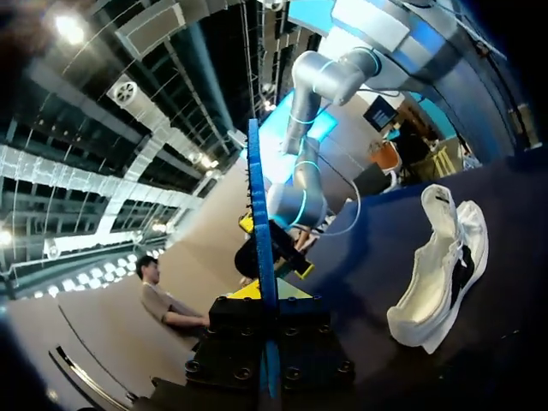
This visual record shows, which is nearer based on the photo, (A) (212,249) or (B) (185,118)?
(A) (212,249)

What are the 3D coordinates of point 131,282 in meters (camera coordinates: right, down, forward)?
(-1.657, 0.850, 1.523)

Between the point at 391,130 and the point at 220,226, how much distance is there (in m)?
2.870

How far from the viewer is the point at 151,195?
451.6cm

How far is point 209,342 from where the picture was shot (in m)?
0.058

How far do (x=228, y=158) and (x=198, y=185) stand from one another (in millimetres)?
1502

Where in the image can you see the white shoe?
[438, 261]

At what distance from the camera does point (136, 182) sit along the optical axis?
369.2cm

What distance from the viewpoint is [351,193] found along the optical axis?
7.311ft

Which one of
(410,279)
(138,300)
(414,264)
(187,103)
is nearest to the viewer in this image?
(414,264)

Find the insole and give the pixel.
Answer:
(419,295)

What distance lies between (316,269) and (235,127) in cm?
618.3

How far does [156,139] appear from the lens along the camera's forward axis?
11.246 ft

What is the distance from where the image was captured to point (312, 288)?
647mm

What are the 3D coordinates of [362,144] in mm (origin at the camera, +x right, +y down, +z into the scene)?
(1230, -894, 2140)

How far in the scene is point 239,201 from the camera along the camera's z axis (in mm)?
2495

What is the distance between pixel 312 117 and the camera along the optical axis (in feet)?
1.752

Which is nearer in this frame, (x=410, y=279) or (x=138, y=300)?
(x=410, y=279)

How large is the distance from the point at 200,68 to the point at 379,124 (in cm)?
422.1
